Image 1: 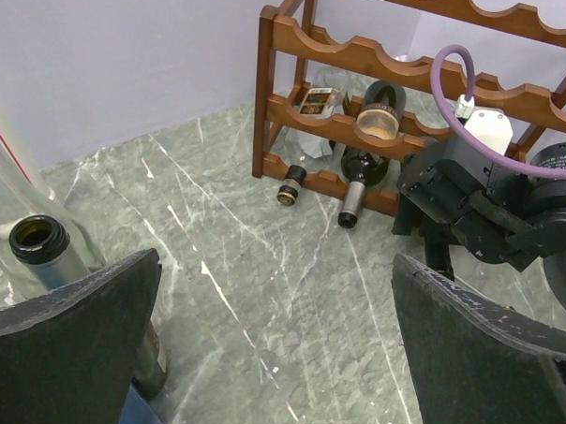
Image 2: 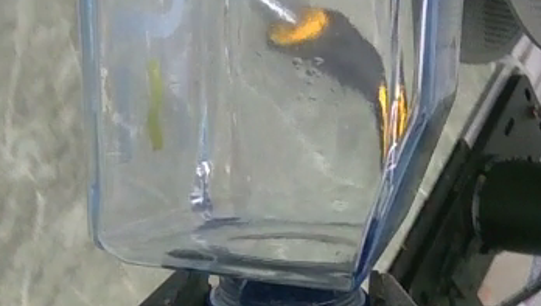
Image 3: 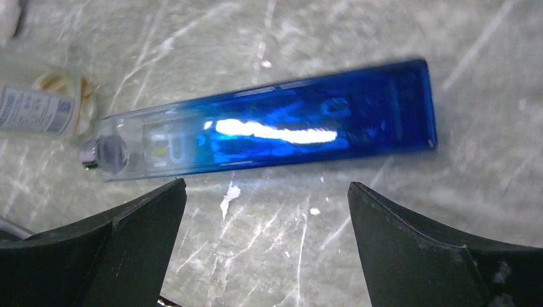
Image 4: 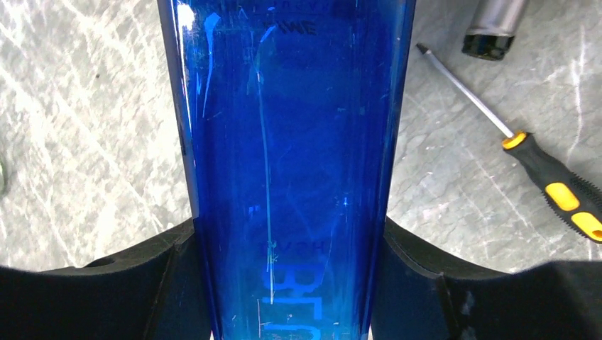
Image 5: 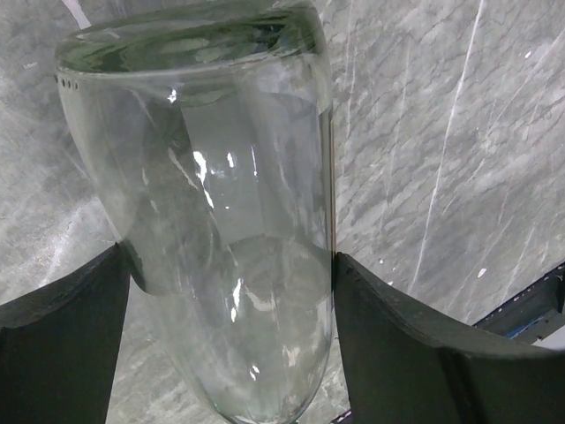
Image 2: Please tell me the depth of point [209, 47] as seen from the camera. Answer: Point [209, 47] sits about 126 mm away.
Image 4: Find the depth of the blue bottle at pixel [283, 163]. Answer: Close to 86 mm.
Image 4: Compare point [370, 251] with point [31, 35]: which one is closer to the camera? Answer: The nearer one is point [370, 251].
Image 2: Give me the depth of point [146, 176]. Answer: It's 133 mm away.
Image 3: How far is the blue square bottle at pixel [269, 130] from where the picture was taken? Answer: Somewhere near 204 mm.
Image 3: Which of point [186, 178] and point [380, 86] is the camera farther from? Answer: That's point [186, 178].
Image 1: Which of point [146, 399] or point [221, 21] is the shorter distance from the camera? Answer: Point [146, 399] is the nearer one.
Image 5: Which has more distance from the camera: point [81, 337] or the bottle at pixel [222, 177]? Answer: The bottle at pixel [222, 177] is further.
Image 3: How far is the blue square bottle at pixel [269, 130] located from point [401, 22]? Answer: Roughly 142 mm.
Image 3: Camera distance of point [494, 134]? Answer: That's 201 mm.
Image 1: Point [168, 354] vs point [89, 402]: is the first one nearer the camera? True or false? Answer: False
